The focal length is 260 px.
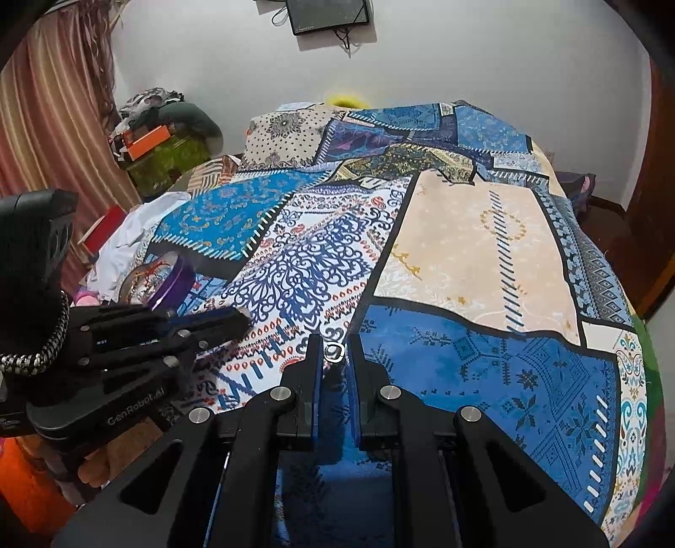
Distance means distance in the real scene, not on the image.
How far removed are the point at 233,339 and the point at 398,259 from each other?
126 mm

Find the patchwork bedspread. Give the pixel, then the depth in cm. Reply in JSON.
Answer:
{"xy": [485, 253], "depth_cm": 19.7}

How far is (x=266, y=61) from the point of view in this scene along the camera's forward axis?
1.066 m

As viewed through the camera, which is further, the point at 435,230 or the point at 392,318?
the point at 435,230

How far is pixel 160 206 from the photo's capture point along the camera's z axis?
835mm

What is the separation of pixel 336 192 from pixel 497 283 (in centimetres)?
22.4

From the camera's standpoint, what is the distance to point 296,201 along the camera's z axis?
0.325 metres

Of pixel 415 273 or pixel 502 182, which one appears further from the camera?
pixel 502 182

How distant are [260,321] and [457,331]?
127 mm

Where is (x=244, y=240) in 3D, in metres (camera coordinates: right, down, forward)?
(-0.103, -0.048, 0.305)

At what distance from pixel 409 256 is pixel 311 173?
334 mm

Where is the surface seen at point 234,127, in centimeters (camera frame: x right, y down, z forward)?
(-63.0, -101.2, 144.2)

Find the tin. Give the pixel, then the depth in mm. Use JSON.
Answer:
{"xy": [179, 280], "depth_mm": 249}

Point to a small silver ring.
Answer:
[334, 352]

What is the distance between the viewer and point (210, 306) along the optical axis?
0.193 m

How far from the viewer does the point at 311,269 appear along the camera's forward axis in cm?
19.0

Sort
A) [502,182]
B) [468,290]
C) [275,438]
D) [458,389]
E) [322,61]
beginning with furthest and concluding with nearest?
[322,61] → [502,182] → [468,290] → [458,389] → [275,438]

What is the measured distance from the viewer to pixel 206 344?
0.135 meters

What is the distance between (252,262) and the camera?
27.9 centimetres

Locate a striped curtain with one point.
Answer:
[54,127]

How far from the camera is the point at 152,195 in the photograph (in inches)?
56.30
